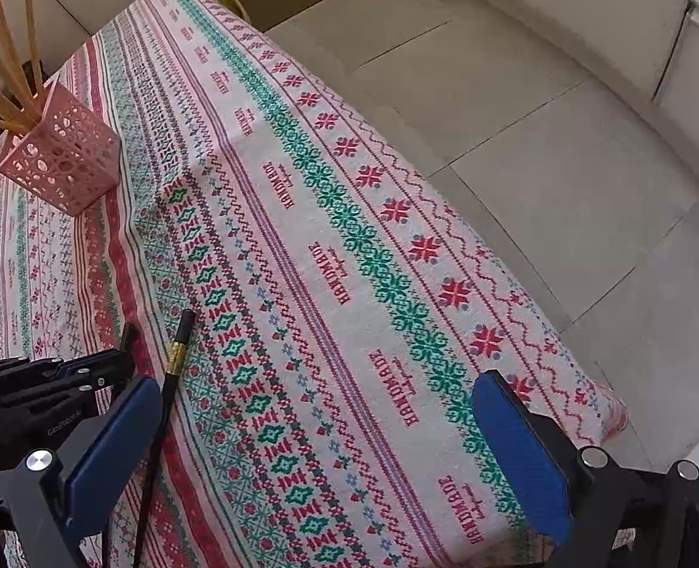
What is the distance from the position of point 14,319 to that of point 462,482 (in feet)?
1.34

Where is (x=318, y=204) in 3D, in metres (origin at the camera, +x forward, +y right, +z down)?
(0.222, -0.018, -0.046)

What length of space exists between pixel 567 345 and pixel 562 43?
524 mm

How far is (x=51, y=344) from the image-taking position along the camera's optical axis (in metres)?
0.25

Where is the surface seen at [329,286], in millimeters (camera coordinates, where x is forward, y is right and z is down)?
(204, -11, 1)

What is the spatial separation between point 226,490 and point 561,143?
2.011ft

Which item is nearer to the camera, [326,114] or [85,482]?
[85,482]

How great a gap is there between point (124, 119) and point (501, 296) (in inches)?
14.56

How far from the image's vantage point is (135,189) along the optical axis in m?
0.27

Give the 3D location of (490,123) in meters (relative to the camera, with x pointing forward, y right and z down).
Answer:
(0.551, 0.229, -0.252)

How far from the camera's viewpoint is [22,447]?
0.310 feet

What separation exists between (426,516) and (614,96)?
27.67 inches

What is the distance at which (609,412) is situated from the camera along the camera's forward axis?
0.15m

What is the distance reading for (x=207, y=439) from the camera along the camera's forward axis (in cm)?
19.4

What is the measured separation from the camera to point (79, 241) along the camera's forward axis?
0.28 metres

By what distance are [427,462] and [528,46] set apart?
2.417ft

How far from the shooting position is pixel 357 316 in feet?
0.64

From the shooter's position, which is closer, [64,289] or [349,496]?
[349,496]

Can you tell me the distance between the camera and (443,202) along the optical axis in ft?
0.68

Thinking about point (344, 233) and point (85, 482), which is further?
point (344, 233)

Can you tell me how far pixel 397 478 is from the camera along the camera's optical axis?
0.539 feet

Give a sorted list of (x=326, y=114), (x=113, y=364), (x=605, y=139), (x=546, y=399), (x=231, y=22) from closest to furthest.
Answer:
(x=546, y=399) → (x=113, y=364) → (x=326, y=114) → (x=231, y=22) → (x=605, y=139)

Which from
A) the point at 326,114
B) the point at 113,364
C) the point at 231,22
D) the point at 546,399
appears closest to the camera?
the point at 546,399
